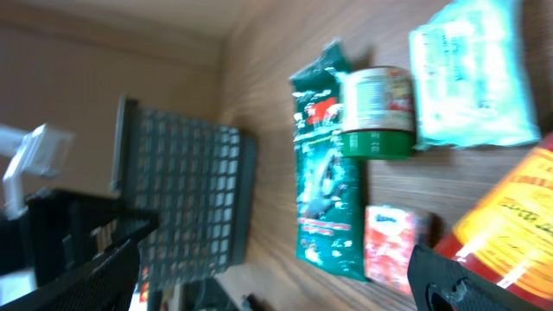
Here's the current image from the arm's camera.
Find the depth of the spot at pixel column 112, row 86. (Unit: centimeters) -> 86.2 centimetres.
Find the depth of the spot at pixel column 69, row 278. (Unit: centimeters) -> 6.7 centimetres.
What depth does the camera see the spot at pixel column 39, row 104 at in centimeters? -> 78.0 centimetres.
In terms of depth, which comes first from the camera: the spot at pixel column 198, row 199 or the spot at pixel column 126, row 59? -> The spot at pixel column 198, row 199.
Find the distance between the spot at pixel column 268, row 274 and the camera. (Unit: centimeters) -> 54.1 centimetres.
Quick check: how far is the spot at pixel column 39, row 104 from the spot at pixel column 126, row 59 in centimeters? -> 27.1 centimetres.
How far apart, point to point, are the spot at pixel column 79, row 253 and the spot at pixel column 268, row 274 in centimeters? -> 38.6 centimetres.
